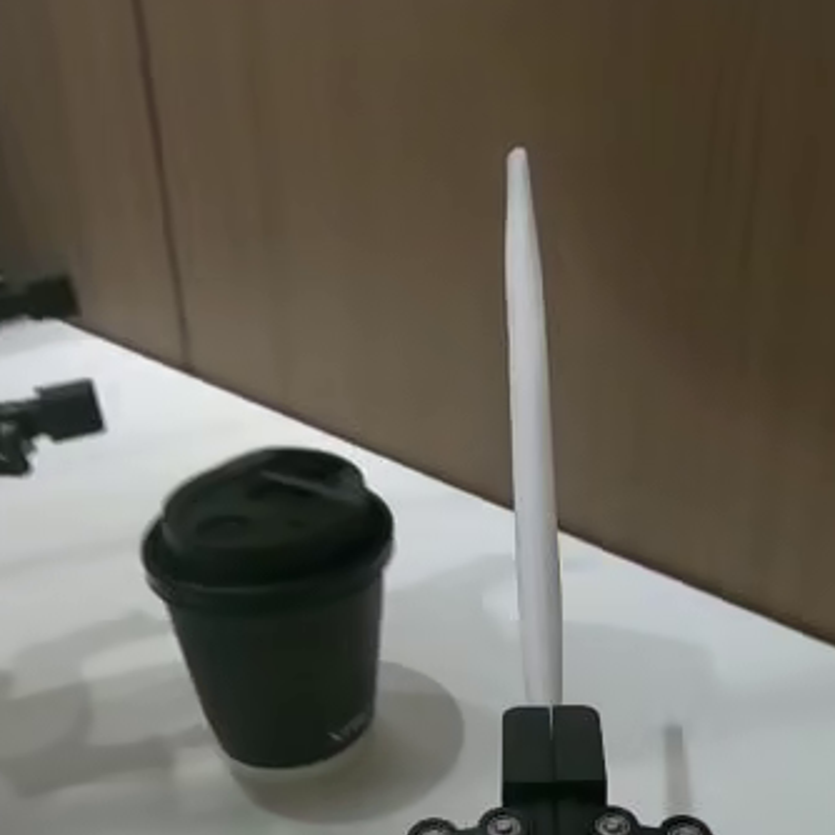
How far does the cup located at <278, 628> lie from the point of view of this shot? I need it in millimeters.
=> 318mm
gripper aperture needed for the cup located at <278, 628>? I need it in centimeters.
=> 7.8cm
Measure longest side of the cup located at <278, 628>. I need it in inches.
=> 4.5in
